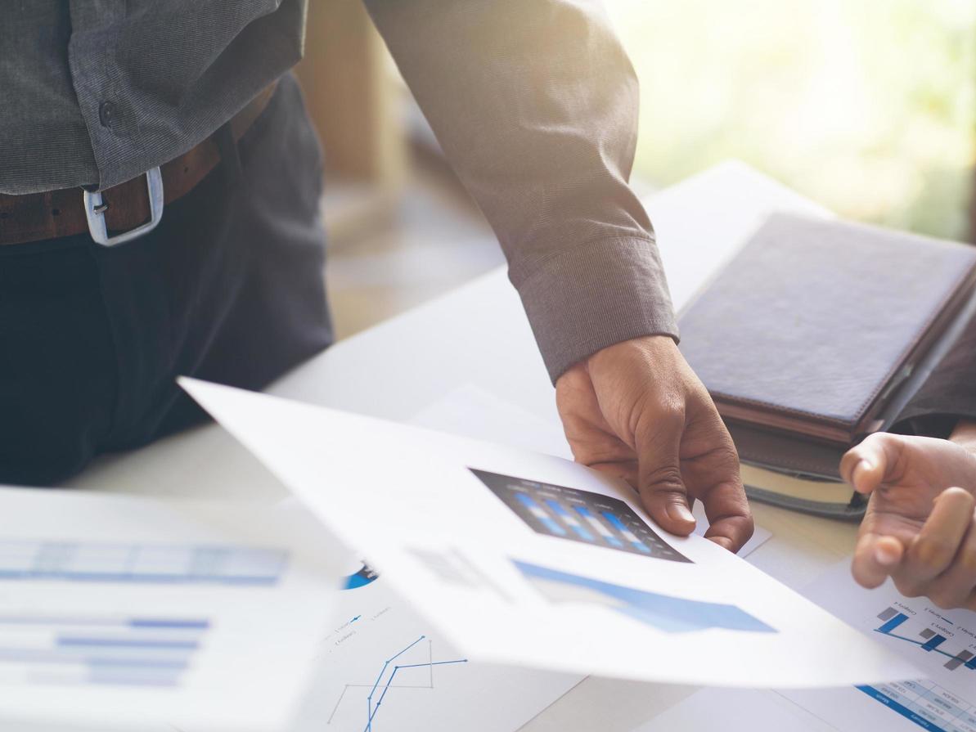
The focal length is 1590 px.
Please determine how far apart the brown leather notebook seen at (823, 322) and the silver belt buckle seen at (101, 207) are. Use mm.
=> 416 millimetres
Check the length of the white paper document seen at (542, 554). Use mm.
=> I'd guess 337 millimetres.
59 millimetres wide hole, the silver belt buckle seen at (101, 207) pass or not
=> Yes
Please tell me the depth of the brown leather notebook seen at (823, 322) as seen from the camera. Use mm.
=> 952 millimetres, roughly.
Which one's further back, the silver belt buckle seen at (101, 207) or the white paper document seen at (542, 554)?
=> That's the silver belt buckle.
